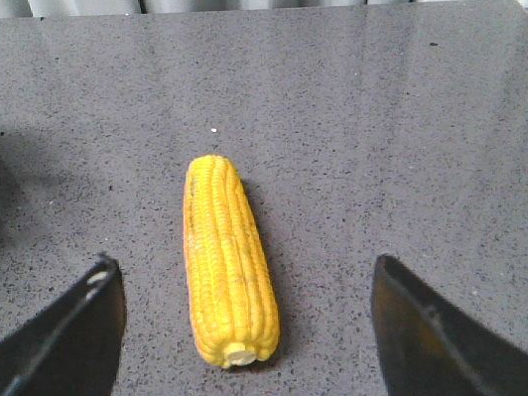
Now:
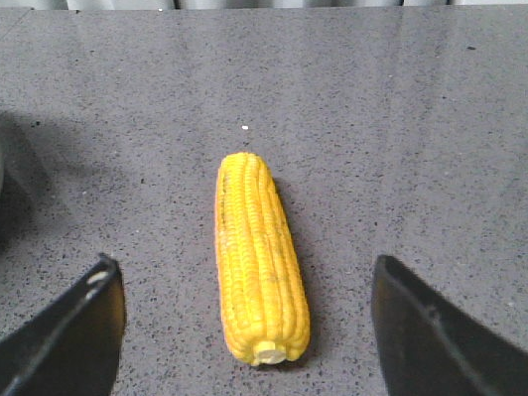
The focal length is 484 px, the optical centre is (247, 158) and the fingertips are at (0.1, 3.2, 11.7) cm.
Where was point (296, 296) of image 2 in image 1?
[264, 296]
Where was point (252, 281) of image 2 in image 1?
[220, 283]
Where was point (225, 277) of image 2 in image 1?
[194, 281]
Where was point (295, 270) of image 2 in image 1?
[263, 270]
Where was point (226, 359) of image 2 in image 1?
[198, 363]
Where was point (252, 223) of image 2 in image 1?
[220, 226]
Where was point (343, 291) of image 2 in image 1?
[313, 288]
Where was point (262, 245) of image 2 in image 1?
[230, 247]
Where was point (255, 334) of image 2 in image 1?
[224, 337]
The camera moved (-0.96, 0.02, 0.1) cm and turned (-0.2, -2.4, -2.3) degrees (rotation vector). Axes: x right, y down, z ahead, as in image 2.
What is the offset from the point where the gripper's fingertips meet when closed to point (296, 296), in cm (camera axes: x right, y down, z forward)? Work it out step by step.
In image 1: (264, 296)
Lens distortion: small
Corrected for the turn = (264, 296) rotated by (0.2, 2.4, 2.3) degrees = (279, 295)
Parallax in x = 279 - 296 = -17 px
Pixels from centre = 279 - 247 = 32 px
Depth = (focal length * move right - pixels from centre * move ahead) / parallax = (484 * (-0.96) - 32 * 0.1) / (-17) = (-464.64 - 3.2) / (-17) = -467.84 / (-17) = 27.5 cm
Right of the camera = (x - centre x) * depth / focal length = (296 - 247) * 27.5 / 484 = 2.8 cm
Down from the camera = (y - centre y) * depth / focal length = (296 - 158) * 27.5 / 484 = 7.8 cm
Offset = (right, down, depth) - fingertips = (2.8, 7.8, 27.5) - (0.1, 3.2, 11.7) = (2.7, 4.6, 15.8) cm
Would the fingertips close on that exact spot? no
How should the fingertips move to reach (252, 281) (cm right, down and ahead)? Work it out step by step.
In image 1: (220, 283)
Lens distortion: small
Corrected for the turn = (220, 283) rotated by (0.2, 2.4, 2.3) degrees = (235, 280)
Parallax in x = 235 - 252 = -17 px
Pixels from centre = 235 - 247 = -12 px
Depth = (focal length * move right - pixels from centre * move ahead) / parallax = (484 * (-0.96) - (-12) * 0.1) / (-17) = (-464.64 - (-1.2)) / (-17) = -463.44 / (-17) = 27.3 cm
Right of the camera = (x - centre x) * depth / focal length = (252 - 247) * 27.3 / 484 = 0.3 cm
Down from the camera = (y - centre y) * depth / focal length = (281 - 158) * 27.3 / 484 = 6.9 cm
Offset = (right, down, depth) - fingertips = (0.3, 6.9, 27.3) - (0.1, 3.2, 11.7) = (0.2, 3.7, 15.6) cm
Would the fingertips close on that exact spot? no
